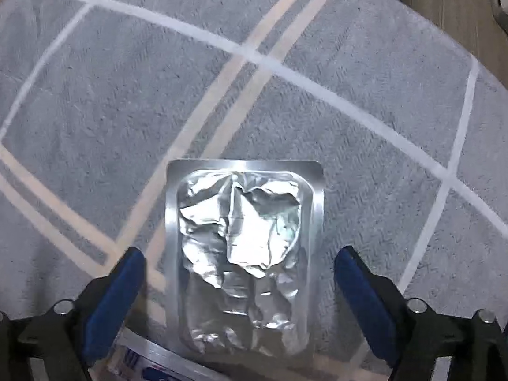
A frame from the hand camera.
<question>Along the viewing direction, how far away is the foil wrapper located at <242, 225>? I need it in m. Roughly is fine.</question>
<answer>0.11 m</answer>
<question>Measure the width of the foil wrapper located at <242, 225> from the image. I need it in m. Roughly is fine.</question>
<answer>0.06 m</answer>
